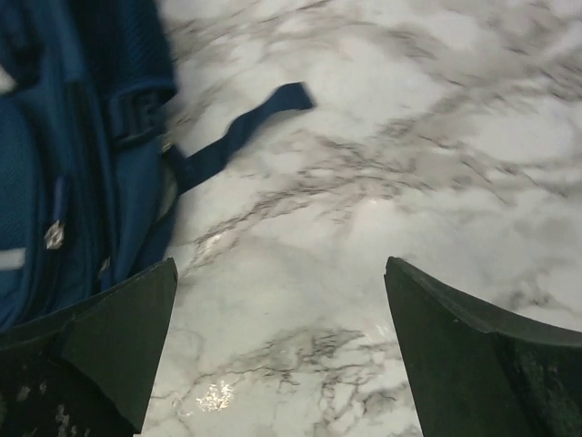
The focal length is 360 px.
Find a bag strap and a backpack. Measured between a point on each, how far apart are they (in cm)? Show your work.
Bag strap: pixel (195, 168), depth ≈ 28.3 cm
Backpack: pixel (94, 177), depth ≈ 22.8 cm
Gap in the image plane ≈ 5.2 cm
Depth gap = 28.3 − 22.8 = 5.5 cm
Distance = √(gap in the image plane² + depth gap²) = √(5.2² + 5.5²) = 7.6 cm
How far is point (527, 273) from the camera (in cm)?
26.5
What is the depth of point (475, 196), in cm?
27.1
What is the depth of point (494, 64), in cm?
27.5
